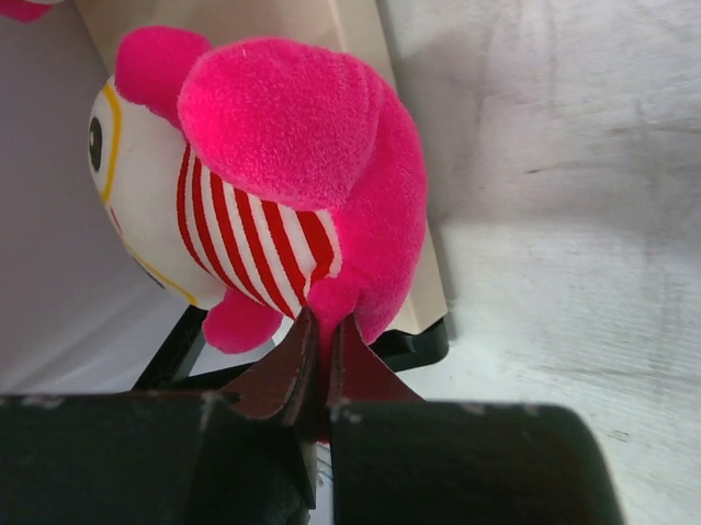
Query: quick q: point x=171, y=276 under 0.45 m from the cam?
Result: Yep
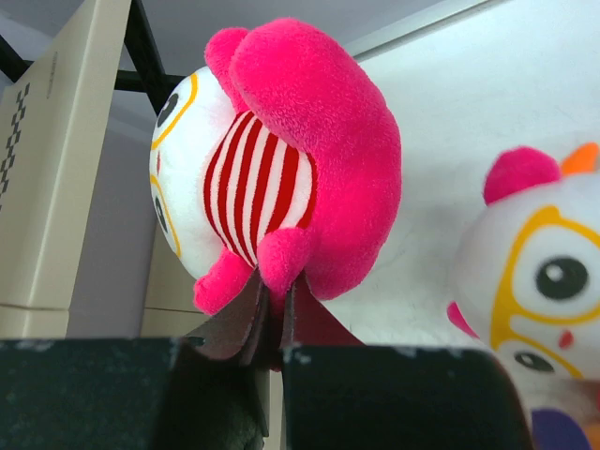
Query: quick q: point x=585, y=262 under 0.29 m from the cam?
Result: Yep
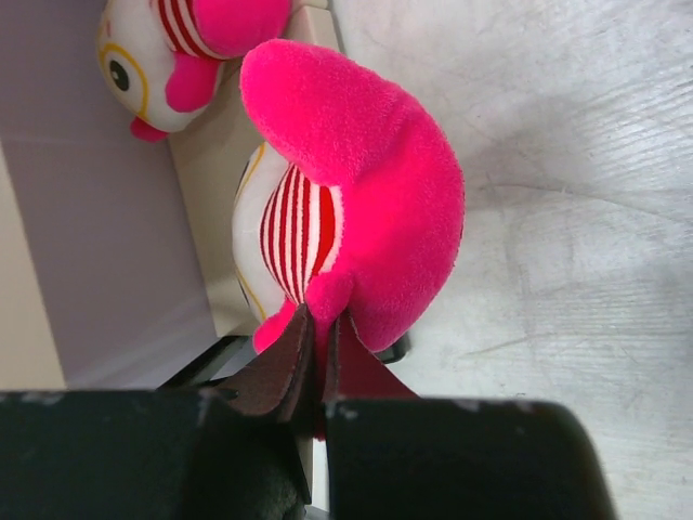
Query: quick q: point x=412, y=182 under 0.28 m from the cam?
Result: Yep
